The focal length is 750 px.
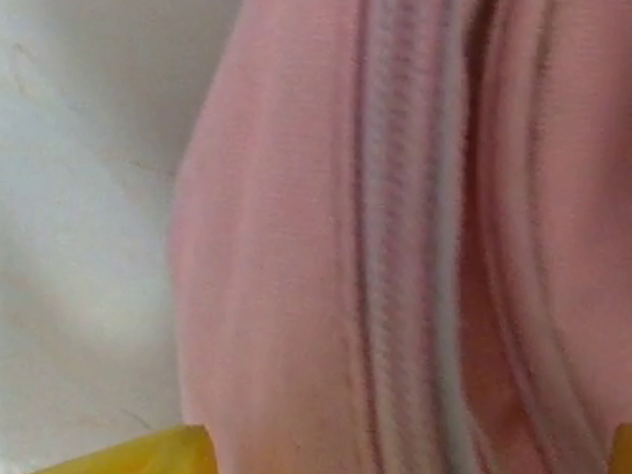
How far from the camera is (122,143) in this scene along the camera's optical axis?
129mm

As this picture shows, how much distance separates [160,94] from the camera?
0.13 meters

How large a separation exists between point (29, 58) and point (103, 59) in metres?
0.01

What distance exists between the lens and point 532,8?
10.0 centimetres

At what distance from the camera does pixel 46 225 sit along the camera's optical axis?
131 millimetres

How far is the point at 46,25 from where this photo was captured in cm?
12.1

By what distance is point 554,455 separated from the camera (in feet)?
0.35

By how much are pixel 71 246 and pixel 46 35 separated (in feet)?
0.12

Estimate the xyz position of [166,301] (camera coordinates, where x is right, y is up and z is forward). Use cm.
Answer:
(-2.6, -1.1, 13.9)

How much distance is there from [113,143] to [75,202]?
0.01 metres

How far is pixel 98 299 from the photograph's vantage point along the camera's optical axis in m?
0.14

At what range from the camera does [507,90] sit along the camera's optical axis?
101 mm

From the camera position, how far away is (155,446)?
8.8 centimetres

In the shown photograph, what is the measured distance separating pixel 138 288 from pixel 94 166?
0.02 m

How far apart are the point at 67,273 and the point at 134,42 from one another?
4.1cm

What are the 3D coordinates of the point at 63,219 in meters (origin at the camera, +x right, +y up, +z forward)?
(-0.042, 0.003, 0.131)

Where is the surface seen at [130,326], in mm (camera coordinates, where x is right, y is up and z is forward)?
(-33, -16, 139)
